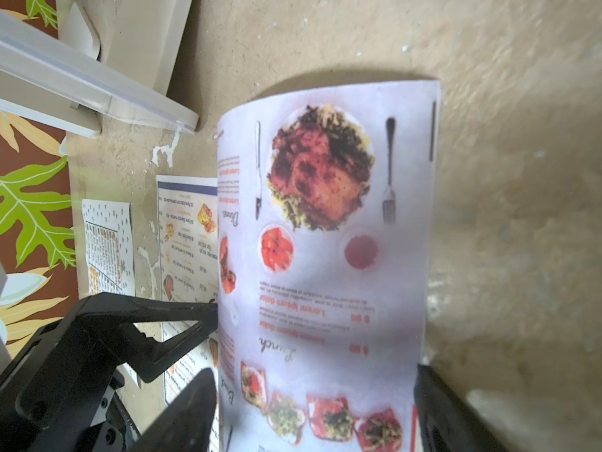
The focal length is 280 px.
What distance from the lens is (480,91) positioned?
3.04 inches

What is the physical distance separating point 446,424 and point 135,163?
329mm

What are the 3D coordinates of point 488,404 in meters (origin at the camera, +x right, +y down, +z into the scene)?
(0.057, 0.050, 0.083)

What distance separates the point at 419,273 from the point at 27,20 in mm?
925

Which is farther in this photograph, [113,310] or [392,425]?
[113,310]

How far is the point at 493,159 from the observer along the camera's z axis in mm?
76

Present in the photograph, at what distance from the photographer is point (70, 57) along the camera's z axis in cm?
13.9

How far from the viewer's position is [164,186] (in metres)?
0.248

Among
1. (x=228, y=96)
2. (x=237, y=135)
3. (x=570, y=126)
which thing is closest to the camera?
(x=570, y=126)

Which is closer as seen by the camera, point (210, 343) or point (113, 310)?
point (113, 310)

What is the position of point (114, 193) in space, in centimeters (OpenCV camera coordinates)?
(-23.7, -3.9, 37.0)

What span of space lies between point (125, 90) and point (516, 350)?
0.202 meters

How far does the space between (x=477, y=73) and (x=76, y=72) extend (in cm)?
17.5

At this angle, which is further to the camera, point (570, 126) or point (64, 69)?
point (64, 69)

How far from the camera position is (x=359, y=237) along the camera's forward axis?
0.319 feet

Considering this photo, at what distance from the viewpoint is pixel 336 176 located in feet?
0.323

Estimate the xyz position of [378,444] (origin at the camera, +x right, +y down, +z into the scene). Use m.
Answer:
(0.029, 0.074, 0.102)

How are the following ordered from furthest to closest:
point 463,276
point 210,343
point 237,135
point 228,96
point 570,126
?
point 210,343 > point 228,96 > point 237,135 > point 463,276 > point 570,126

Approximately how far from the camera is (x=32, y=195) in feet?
2.109

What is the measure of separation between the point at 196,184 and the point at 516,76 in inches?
7.44

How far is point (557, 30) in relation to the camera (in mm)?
65

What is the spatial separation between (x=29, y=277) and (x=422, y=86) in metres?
0.852

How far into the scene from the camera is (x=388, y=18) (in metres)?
0.094
